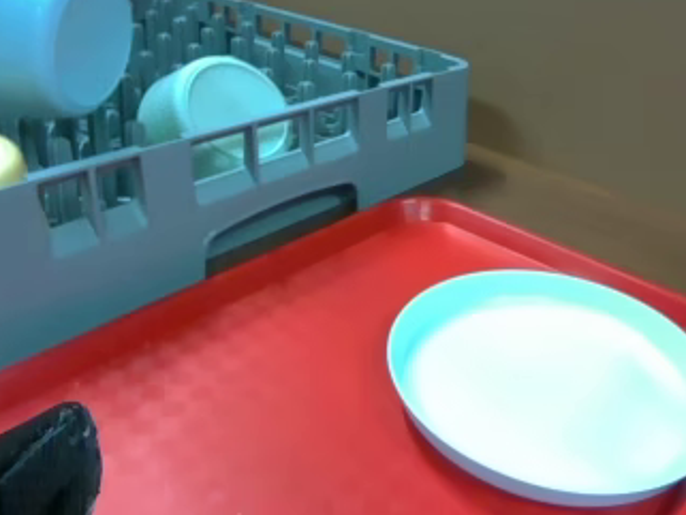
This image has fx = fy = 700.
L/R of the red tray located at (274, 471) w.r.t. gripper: Left
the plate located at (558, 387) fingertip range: 31 cm
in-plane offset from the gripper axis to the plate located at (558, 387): Right 7 cm, down 19 cm
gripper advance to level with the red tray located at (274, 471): 16 cm
